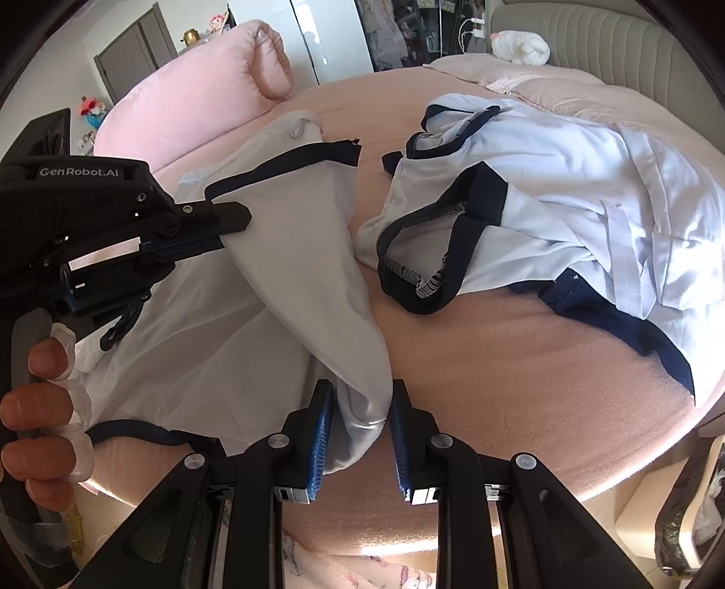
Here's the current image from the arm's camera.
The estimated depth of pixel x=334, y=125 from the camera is 409 mm.
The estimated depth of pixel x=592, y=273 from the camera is 103 mm.
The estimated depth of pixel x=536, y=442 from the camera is 93 mm.
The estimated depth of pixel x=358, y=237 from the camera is 175 mm.
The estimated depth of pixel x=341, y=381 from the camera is 109 mm.
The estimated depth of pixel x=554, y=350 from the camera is 112 mm.
